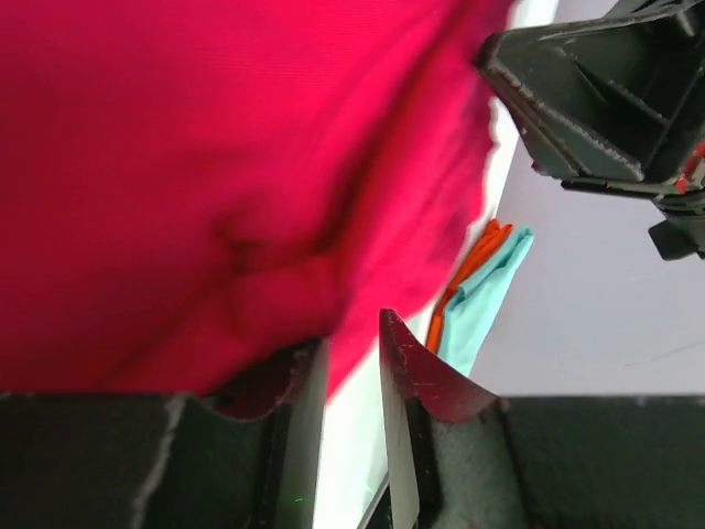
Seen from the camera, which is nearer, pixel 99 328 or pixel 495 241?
pixel 99 328

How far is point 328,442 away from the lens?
0.733 feet

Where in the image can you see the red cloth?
(220, 143)

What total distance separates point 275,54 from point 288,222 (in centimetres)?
4.0

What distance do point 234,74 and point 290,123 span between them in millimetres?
21

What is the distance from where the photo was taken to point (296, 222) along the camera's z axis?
0.118 m

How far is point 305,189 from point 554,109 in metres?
0.112

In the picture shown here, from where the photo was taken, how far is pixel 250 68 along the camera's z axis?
0.285 ft

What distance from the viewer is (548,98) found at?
6.58 inches

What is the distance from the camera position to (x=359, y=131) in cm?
13.7

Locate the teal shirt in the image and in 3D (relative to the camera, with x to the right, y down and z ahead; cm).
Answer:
(490, 292), at (13.7, 3.4, 43.6)

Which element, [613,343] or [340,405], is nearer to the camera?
[340,405]

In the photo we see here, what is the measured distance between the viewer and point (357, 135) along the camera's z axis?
0.448 ft

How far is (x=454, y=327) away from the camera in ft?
1.287

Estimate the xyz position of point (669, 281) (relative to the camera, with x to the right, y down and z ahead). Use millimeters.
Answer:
(390, 29, 531)

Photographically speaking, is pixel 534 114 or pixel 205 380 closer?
pixel 205 380

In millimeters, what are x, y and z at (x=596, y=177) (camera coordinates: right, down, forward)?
(109, -37, 195)

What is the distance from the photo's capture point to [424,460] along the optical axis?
0.203 ft

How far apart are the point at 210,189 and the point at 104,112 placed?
25mm
